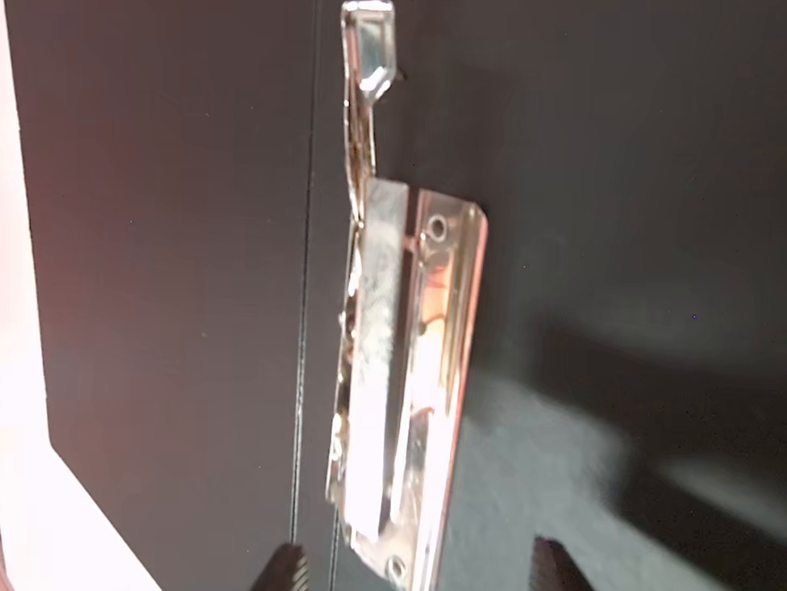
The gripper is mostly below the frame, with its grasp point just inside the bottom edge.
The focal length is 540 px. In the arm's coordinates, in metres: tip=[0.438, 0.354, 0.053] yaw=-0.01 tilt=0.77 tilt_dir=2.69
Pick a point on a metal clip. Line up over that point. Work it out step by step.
Metal clip: pixel (415, 246)
Going straight down, the gripper lands at: (502, 492)
Error right in the picture ≈ -0.022 m
Error up in the picture ≈ 0.049 m
Picture right, in the arm's axes = (cos(yaw), sin(yaw)) = (cos(-0.01), sin(-0.01)) = (1.000, -0.010)
Picture up, in the arm's axes = (-sin(yaw), cos(yaw)) = (0.010, 1.000)
Move = error right * picture right + error up * picture up = -0.022 * (1.000, -0.010) + 0.049 * (0.010, 1.000) = (-0.022, 0.049) m
New position = tip + move = (0.438, 0.354) + (-0.022, 0.049) = (0.416, 0.403) m
Length of the move = sqrt((-0.022)^2 + 0.049^2) = 0.054 m
Lined up before the move (within 0.02 m)? 0.054 >= 0.02, so no
